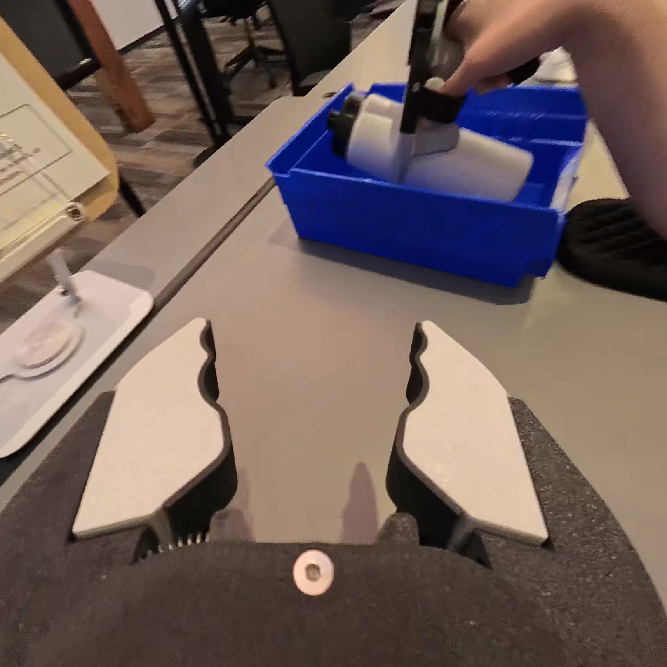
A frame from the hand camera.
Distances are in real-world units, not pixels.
distance between point [50, 91] and point [238, 89] - 309.4 cm
point [251, 95] distance from viewpoint - 264.2 cm
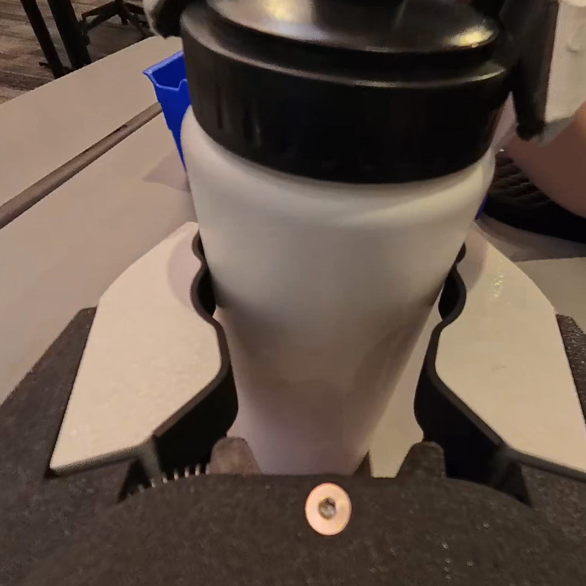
distance between point [427, 167] and point [71, 211] - 36.0 cm
point [430, 17] distance from viewpoint - 5.6 cm
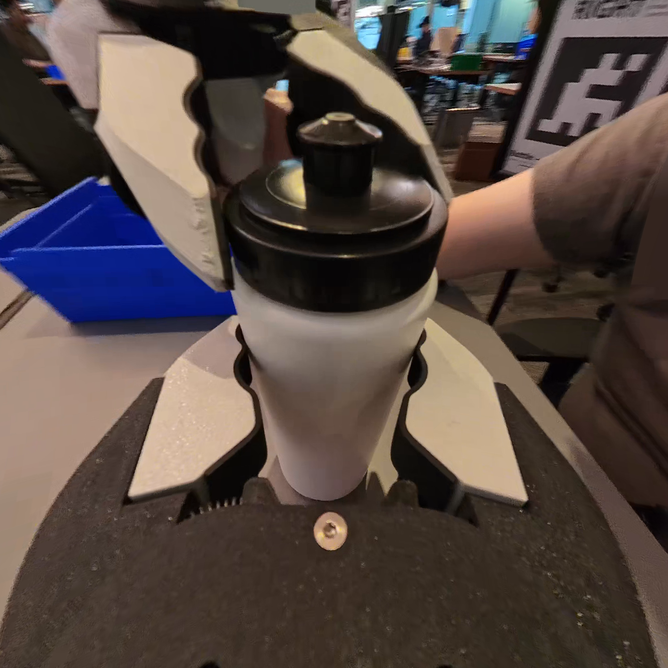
distance between point [454, 44] and point [322, 147] - 541.8 cm
point [139, 133] distance from viewpoint - 7.3 cm
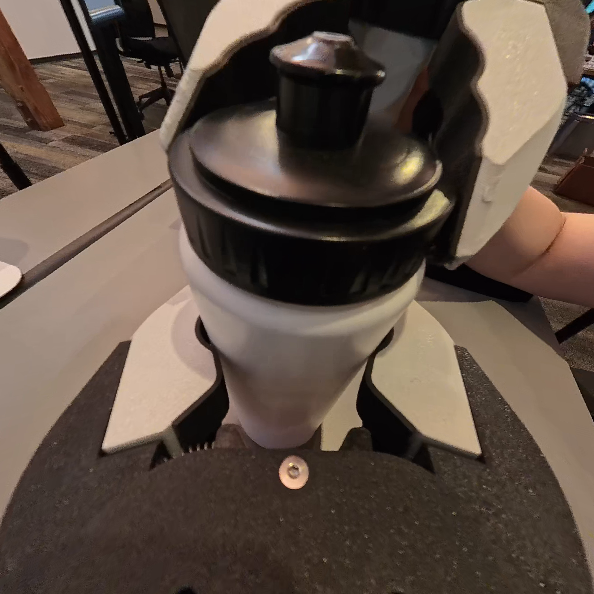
distance between point [187, 283] and point [139, 311] - 5.7 cm
point [214, 44] distance from viewpoint - 6.7 cm
